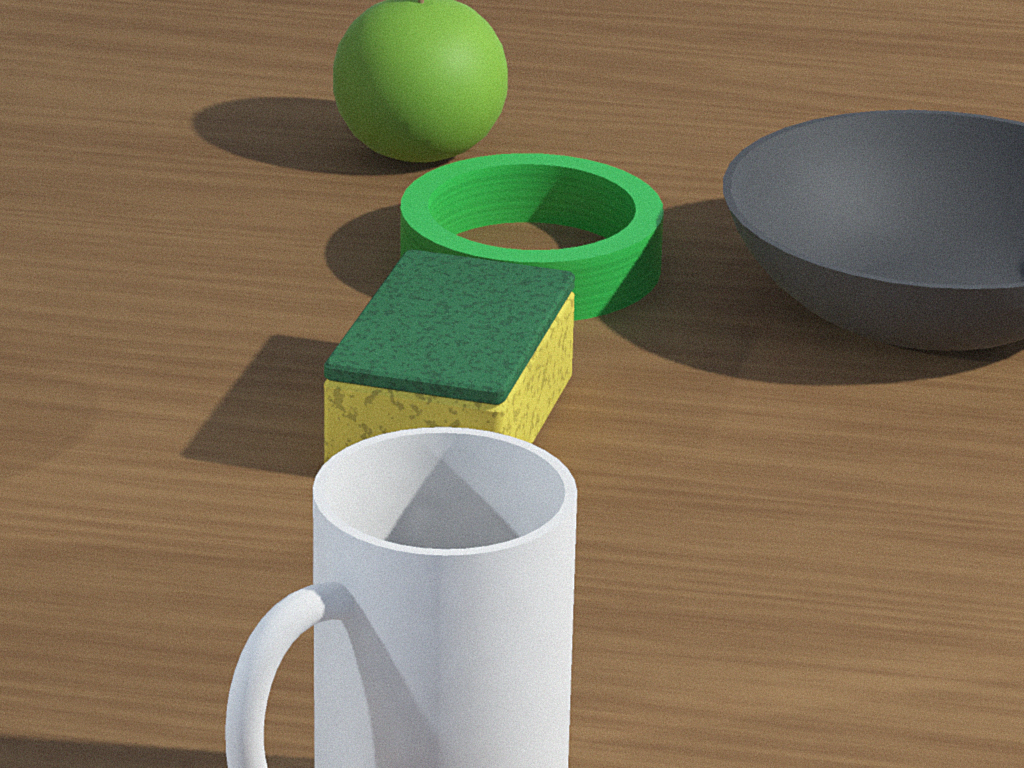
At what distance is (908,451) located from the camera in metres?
1.194

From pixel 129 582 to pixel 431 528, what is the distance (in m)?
0.162

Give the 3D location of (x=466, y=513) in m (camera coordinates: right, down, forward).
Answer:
(-0.012, 0.035, 0.977)

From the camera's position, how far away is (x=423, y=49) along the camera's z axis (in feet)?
4.463

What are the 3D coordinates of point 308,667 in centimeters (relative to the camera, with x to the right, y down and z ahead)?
(-6.1, 8.4, 106.5)

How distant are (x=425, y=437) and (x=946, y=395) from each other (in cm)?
31.7

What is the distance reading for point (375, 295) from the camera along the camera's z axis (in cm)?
119.9

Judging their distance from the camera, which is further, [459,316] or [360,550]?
[459,316]

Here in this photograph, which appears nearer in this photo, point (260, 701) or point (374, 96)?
point (260, 701)

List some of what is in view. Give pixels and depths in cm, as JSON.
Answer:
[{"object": "sponge", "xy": [452, 351], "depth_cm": 116.3}]

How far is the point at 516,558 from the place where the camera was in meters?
0.914

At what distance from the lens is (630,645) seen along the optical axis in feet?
3.544

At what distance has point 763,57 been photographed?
59.18 inches

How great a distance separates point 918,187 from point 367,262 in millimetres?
208

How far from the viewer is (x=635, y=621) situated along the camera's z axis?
1.093m

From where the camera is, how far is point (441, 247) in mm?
1275

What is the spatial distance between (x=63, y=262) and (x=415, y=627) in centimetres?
43.1
